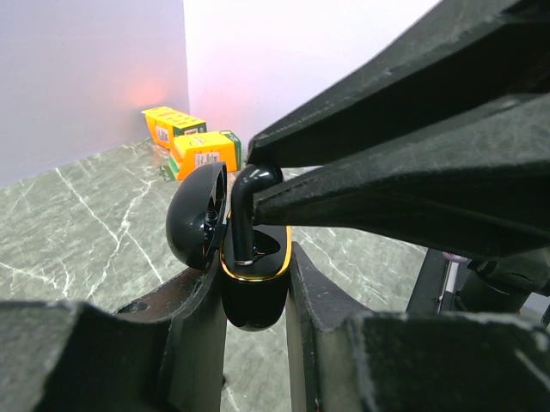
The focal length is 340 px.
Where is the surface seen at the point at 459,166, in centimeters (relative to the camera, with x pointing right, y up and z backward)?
(3.6, 0.8, -6.4)

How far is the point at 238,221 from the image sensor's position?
3.98 inches

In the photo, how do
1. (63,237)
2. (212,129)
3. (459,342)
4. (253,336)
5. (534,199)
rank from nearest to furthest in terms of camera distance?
(459,342), (534,199), (253,336), (63,237), (212,129)

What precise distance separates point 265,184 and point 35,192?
2.173 ft

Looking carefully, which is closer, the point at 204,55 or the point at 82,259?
the point at 82,259

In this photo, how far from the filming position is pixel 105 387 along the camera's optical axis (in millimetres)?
42

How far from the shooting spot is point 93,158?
734 mm

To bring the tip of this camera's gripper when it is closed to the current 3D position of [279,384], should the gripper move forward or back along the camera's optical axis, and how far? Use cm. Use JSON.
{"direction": "forward", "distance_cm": 18.6}

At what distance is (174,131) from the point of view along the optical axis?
746 mm

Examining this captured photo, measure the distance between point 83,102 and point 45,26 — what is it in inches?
5.79

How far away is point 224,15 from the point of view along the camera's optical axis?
2.440 feet

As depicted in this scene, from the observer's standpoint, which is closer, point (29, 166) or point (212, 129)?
point (29, 166)

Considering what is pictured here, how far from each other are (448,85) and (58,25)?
74.3cm

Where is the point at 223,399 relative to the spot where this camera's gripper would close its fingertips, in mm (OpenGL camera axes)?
(-43, -166, -170)

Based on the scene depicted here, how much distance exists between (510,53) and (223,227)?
0.094m

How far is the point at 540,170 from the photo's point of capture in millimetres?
58

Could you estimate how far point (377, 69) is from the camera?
7.8 cm

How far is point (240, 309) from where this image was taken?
0.109 metres

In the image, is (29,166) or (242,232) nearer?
(242,232)

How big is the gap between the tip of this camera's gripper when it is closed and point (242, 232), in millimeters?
48

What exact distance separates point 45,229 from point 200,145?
11.86 inches

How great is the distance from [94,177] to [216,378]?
26.29 inches

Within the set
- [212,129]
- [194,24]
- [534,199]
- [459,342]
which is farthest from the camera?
[212,129]

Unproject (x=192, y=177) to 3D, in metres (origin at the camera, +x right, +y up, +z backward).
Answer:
(-0.028, 0.011, -0.114)

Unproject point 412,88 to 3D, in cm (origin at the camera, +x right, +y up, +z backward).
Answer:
(3.3, 2.8, -7.8)

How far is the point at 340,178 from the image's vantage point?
7.9 cm

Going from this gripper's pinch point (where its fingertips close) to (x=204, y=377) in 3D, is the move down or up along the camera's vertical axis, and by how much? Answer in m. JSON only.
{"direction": "down", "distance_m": 0.025}
